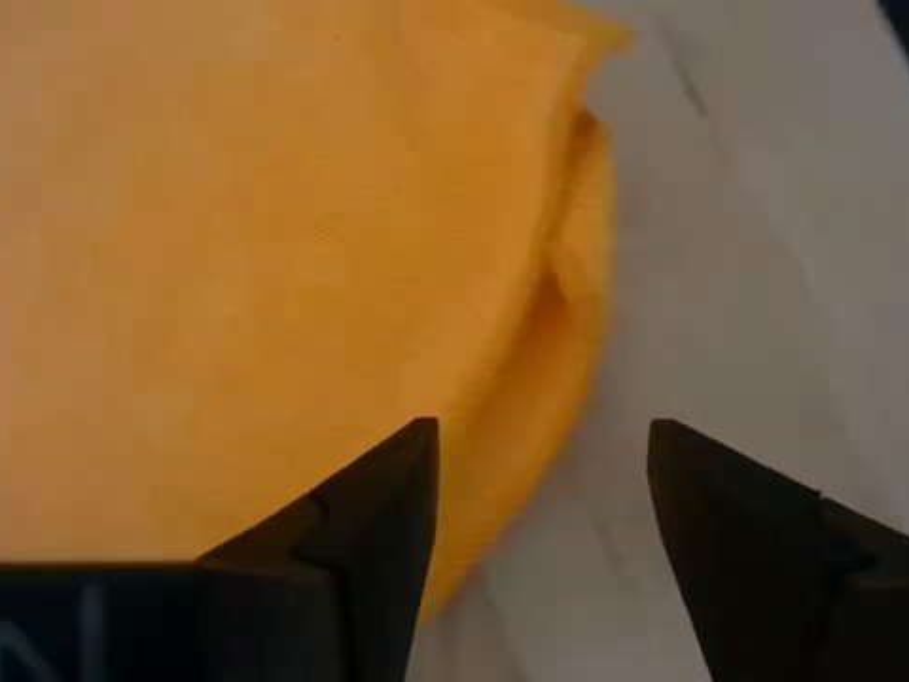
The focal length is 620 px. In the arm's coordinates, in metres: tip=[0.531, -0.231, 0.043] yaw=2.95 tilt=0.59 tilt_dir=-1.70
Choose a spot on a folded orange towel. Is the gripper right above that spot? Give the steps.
Folded orange towel: at (214, 268)
Where the gripper would land: (551, 461)
Offset right in the image: about -0.083 m
Offset up in the image: about 0.048 m
Image right, in the arm's axes = (cos(yaw), sin(yaw)) = (cos(2.95), sin(2.95)) = (-0.982, 0.190)
Image up, in the arm's axes = (-sin(yaw), cos(yaw)) = (-0.190, -0.982)
Move = offset right * image right + offset up * image up = -0.083 * (-0.982, 0.190) + 0.048 * (-0.190, -0.982) = (0.072, -0.063) m
Goal = tip + move = (0.531, -0.231) + (0.072, -0.063) = (0.603, -0.294) m
Distance to move = sqrt(0.072^2 + (-0.063)^2) = 0.096 m
Lined up (within 0.02 m)? 0.096 >= 0.02, so no
